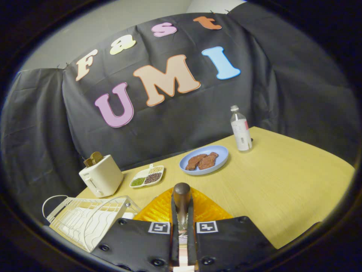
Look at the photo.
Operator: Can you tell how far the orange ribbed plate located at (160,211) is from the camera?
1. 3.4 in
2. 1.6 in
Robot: 1. 3.4 in
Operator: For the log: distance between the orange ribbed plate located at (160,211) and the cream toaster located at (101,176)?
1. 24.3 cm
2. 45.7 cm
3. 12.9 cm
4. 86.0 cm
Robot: 2. 45.7 cm
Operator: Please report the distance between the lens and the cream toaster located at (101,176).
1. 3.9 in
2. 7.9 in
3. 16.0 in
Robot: 3. 16.0 in
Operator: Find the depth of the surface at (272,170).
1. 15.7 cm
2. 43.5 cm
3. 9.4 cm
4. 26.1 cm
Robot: 4. 26.1 cm
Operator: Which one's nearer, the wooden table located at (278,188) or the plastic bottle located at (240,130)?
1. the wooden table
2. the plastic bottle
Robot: 1. the wooden table
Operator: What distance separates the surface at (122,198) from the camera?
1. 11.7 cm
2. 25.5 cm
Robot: 2. 25.5 cm
